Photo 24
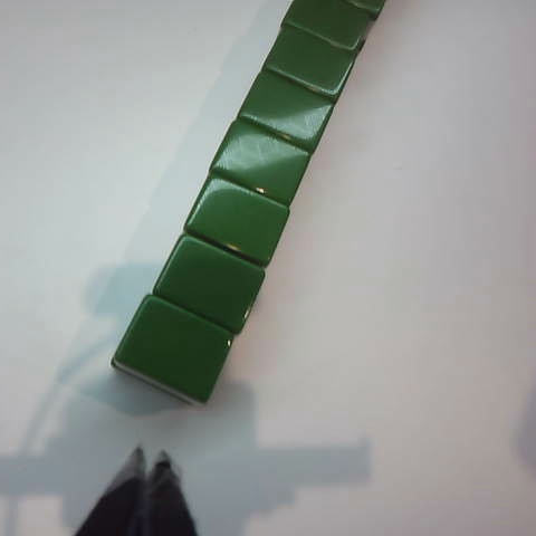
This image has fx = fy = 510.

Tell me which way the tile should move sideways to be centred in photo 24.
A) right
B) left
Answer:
A) right
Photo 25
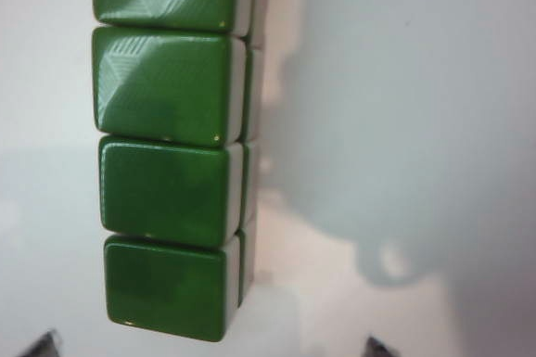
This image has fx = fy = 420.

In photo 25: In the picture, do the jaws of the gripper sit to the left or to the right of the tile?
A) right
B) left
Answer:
A) right
